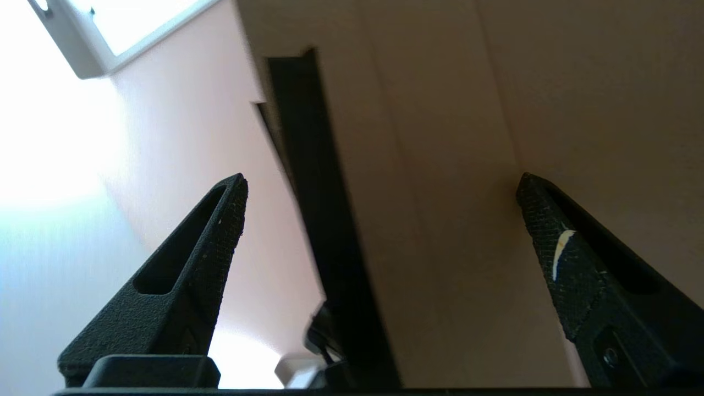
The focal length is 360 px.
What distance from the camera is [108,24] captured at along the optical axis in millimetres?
1480

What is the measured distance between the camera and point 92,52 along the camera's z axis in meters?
1.523

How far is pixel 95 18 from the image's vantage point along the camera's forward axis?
4.879 ft

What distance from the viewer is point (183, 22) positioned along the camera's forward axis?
1.380 m

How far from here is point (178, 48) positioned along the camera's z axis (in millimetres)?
1414

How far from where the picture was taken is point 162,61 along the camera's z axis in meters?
1.442

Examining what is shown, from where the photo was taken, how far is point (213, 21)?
4.452ft

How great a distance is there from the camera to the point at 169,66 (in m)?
1.440
